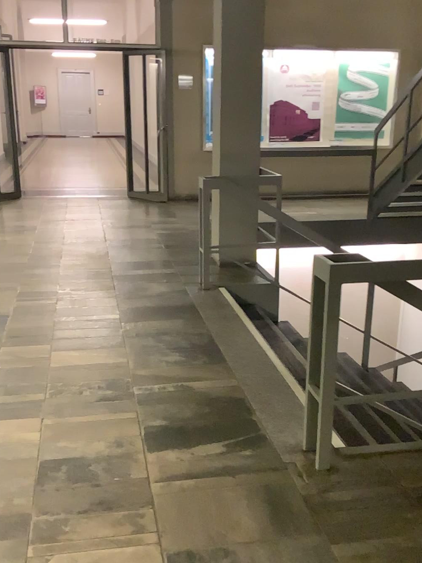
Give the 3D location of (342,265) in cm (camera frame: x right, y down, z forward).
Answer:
(52, -6, 267)

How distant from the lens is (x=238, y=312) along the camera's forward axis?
4894mm

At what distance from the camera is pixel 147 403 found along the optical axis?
3384mm

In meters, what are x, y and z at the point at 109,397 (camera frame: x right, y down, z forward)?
(-0.53, 0.60, 3.45)

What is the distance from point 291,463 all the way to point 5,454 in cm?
124

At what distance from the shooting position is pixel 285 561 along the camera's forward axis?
7.26 ft

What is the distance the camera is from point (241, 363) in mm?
3920

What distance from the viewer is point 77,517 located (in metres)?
2.44

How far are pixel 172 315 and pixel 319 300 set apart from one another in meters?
2.20

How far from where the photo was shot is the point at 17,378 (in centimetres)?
366

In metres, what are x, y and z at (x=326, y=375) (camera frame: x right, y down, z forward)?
(0.47, 0.38, 2.70)

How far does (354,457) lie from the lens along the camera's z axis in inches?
112

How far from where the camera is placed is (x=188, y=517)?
8.07 ft

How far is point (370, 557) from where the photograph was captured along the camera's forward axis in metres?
2.23
